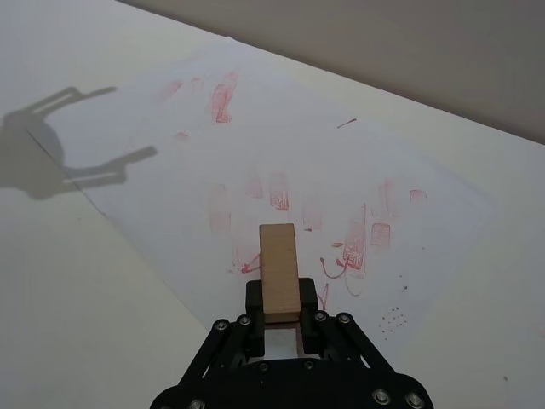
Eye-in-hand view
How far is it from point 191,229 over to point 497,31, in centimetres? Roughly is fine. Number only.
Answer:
28
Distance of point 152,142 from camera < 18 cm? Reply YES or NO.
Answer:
NO
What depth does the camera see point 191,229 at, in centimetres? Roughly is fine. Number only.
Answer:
22
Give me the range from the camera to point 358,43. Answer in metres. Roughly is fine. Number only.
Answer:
0.32
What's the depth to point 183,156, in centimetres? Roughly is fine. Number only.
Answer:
26
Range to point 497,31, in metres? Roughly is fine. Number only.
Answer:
0.26
